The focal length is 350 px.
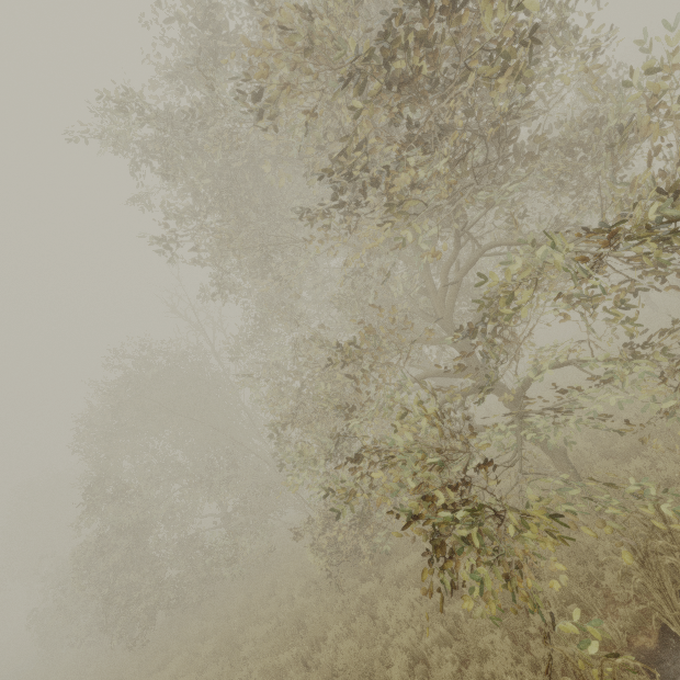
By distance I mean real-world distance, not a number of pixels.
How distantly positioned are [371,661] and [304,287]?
1205 cm

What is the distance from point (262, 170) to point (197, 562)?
16.7 m

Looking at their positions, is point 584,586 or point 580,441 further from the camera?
point 580,441

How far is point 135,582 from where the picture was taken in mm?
14626

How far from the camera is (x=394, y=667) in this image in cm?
623

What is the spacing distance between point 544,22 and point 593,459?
367 inches

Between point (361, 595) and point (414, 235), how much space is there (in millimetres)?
9509

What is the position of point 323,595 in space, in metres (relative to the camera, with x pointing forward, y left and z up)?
(10.29, 0.50, -7.43)

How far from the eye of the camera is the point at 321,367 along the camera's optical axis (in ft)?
31.5

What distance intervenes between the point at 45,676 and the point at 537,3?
32.5 metres

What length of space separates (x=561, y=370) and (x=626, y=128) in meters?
15.4

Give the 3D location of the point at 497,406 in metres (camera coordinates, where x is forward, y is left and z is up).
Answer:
(16.93, -7.53, -3.17)

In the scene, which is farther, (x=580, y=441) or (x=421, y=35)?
(x=580, y=441)

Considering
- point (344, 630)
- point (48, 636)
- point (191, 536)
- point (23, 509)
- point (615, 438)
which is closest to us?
point (344, 630)

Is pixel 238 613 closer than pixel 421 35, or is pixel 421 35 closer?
pixel 421 35

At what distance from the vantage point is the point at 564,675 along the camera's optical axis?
5181mm

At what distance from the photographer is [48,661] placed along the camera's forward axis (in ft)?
71.3

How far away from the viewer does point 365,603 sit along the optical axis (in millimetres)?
9526

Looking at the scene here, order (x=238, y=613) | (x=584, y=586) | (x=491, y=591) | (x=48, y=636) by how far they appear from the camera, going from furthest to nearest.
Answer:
(x=48, y=636) → (x=238, y=613) → (x=584, y=586) → (x=491, y=591)

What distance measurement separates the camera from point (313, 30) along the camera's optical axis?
419 centimetres

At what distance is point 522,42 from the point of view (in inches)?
126

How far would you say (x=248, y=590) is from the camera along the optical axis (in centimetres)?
1399

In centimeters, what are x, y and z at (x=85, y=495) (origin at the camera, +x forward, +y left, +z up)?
(1361, 994, -604)
